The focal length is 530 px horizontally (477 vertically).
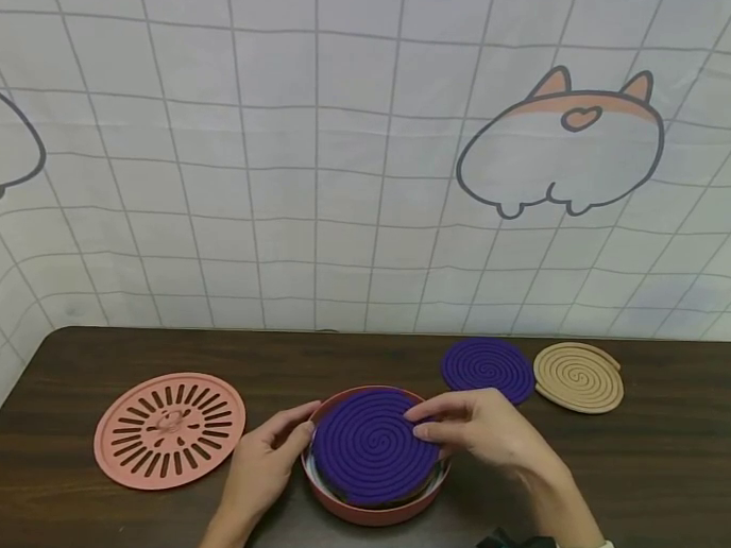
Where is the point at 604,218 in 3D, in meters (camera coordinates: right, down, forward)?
(0.272, -0.070, 0.594)

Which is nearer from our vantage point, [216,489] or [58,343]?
[216,489]

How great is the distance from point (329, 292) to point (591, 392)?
363 millimetres

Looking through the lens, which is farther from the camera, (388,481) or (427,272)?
(427,272)

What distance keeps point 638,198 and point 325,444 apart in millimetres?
444

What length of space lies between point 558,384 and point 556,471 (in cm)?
24.9

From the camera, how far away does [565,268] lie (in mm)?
650

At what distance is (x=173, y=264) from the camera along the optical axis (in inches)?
25.86

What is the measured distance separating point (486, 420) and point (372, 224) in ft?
0.875

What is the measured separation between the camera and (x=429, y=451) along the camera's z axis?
1.647 ft

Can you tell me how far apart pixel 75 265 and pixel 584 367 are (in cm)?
66.2

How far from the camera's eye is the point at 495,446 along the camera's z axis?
1.482 ft

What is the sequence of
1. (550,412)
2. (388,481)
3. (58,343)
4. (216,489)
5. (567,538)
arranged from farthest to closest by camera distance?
(58,343) > (550,412) > (216,489) > (388,481) > (567,538)

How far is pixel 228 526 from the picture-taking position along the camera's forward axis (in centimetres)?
46.0

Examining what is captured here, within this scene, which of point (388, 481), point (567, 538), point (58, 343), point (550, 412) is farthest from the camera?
point (58, 343)

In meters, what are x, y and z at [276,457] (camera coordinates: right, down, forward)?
(-0.086, 0.199, 0.510)

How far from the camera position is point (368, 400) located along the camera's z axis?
0.555 metres

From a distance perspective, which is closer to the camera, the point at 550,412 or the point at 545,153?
the point at 545,153

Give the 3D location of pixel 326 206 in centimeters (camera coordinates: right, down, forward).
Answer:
(-4.2, -8.2, 58.3)

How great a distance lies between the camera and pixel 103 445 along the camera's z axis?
0.587 metres

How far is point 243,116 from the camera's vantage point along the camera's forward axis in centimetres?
50.5

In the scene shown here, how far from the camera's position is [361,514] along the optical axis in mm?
511

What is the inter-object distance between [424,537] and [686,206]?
0.485 metres
